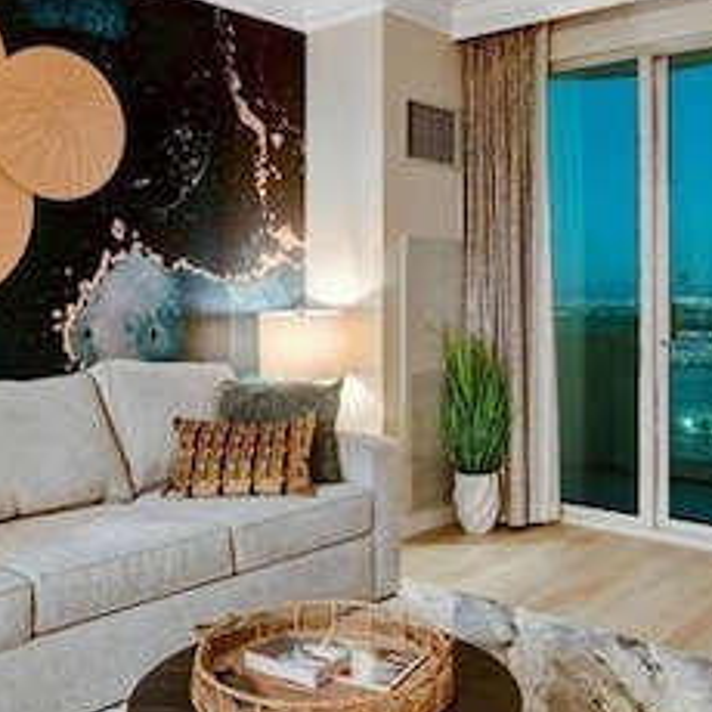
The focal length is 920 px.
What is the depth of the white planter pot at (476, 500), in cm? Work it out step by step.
Edges: (476, 473), (476, 536)
Physical size ≈ 31.6 cm
Size in pixels = 536 − 473 = 63 px
Distance = focal length × physical size ÷ size in pixels = 920 × 31.6 ÷ 63 = 461.5 cm
